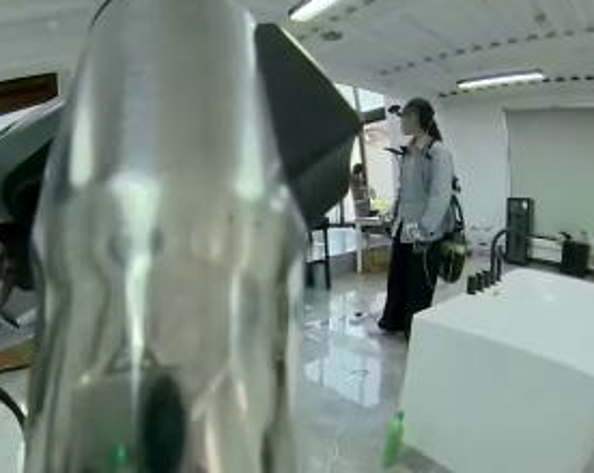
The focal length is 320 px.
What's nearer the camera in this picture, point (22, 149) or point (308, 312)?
Point (22, 149)
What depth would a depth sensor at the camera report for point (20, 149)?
Roughly 14.1 cm
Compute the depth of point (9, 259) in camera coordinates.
Roughly 13.9 cm
